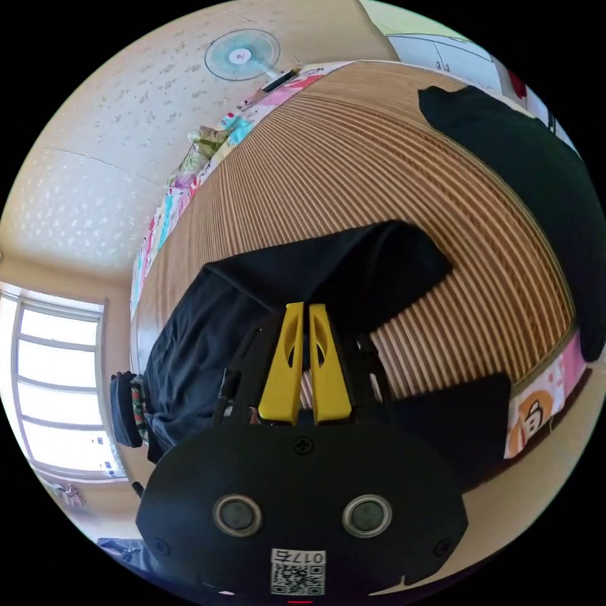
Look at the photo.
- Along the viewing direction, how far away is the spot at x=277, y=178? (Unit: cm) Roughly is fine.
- The distance from the camera to the spot at x=277, y=178 comes out to 25 cm.
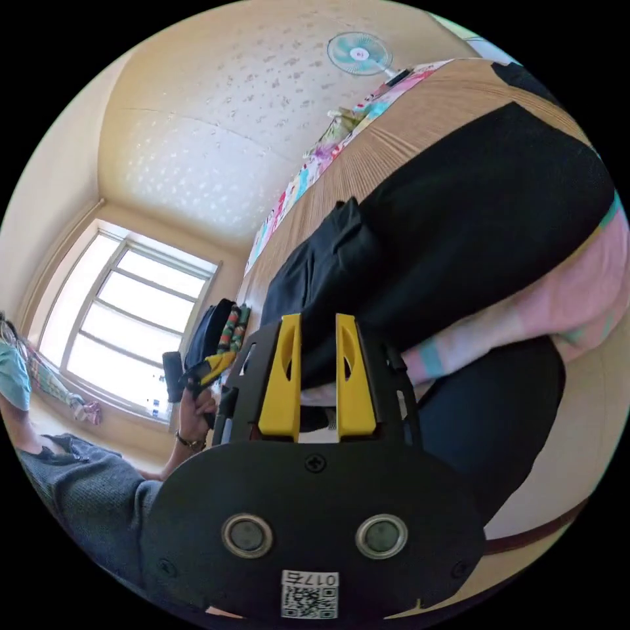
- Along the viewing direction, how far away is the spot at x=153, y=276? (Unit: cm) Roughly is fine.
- The distance from the camera to the spot at x=153, y=276 comes out to 154 cm.
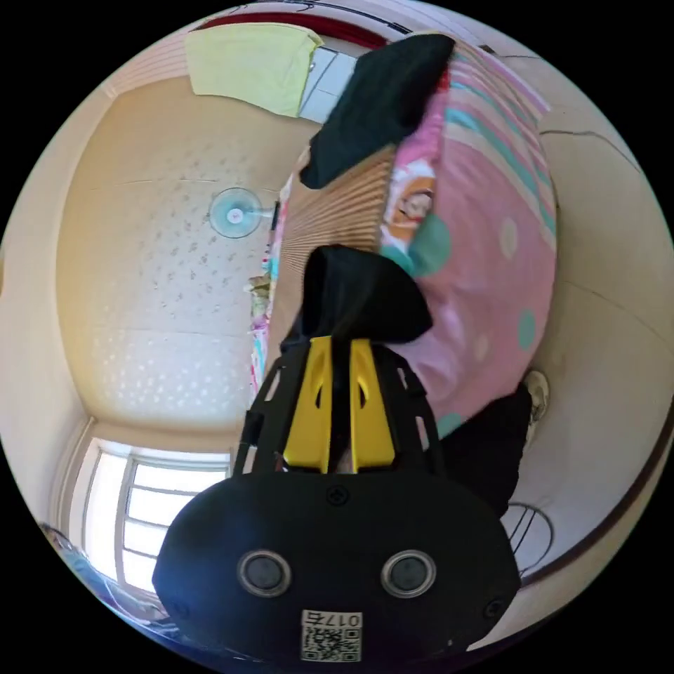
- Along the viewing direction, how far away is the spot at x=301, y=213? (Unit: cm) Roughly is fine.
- The distance from the camera to the spot at x=301, y=213 comes out to 51 cm.
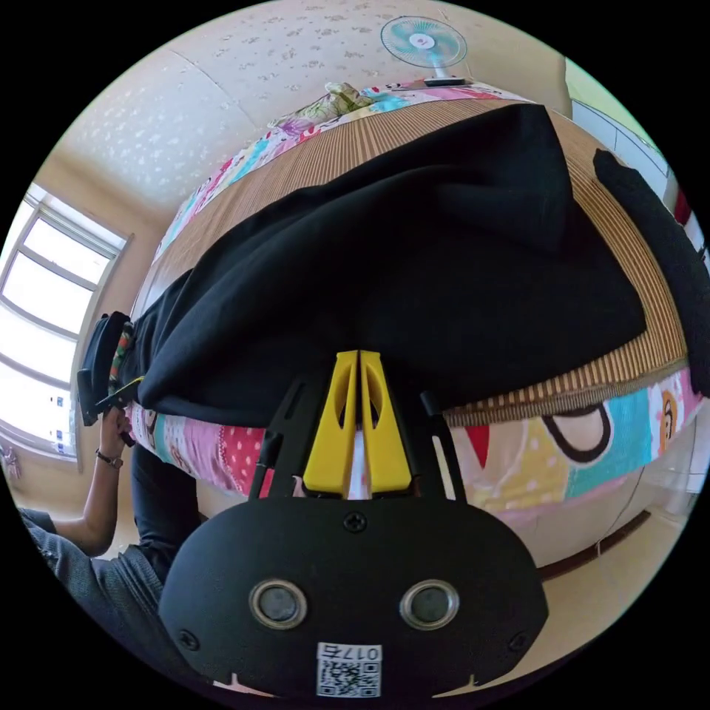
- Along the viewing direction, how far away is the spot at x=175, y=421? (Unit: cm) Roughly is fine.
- The distance from the camera to the spot at x=175, y=421 comes out to 26 cm.
